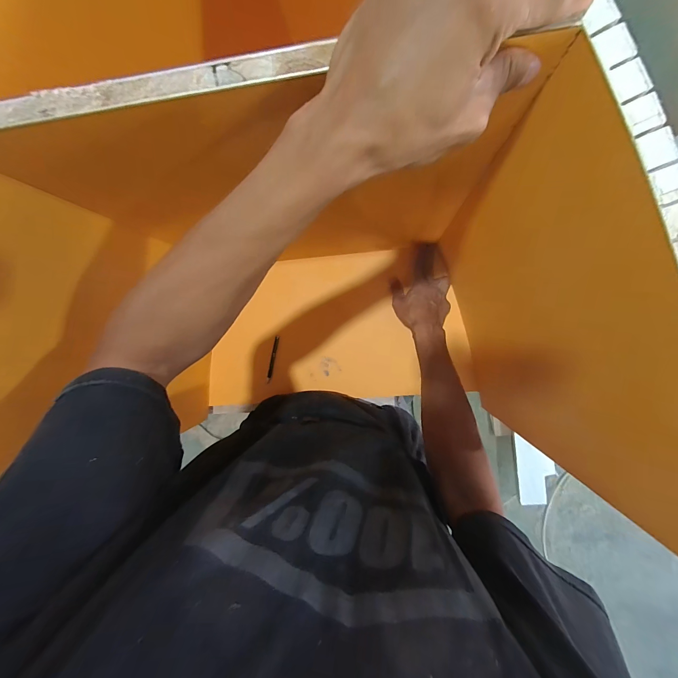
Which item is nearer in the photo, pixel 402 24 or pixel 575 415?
pixel 402 24

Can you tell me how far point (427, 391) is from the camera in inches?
18.34

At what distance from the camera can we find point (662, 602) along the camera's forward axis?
1.277 meters

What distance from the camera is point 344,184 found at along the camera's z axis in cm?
17.6

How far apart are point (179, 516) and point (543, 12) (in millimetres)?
364

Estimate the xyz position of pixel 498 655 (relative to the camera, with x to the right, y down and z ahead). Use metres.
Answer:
(0.102, 0.203, 0.194)

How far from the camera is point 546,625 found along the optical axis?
23.5 centimetres

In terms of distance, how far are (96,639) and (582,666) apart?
0.306 meters

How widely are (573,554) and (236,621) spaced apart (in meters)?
1.746

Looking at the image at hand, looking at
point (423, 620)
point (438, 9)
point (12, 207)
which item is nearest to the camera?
point (438, 9)

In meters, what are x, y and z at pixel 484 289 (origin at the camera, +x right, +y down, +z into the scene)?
(0.218, -0.074, 0.455)

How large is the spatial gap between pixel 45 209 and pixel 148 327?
0.185 m

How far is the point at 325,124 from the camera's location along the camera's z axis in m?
0.164

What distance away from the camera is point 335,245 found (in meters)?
0.537

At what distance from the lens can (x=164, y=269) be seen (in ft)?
0.713

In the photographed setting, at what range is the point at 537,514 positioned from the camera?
1324 millimetres

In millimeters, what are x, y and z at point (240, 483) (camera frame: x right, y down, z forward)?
(-88, 129, 271)

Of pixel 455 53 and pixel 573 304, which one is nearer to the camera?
pixel 455 53

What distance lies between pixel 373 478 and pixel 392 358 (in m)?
0.306

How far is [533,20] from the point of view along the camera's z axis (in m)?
0.143

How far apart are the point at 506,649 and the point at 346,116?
0.344m

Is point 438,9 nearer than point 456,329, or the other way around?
point 438,9

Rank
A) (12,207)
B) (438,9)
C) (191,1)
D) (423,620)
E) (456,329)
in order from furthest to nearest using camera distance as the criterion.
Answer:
1. (456,329)
2. (191,1)
3. (12,207)
4. (423,620)
5. (438,9)
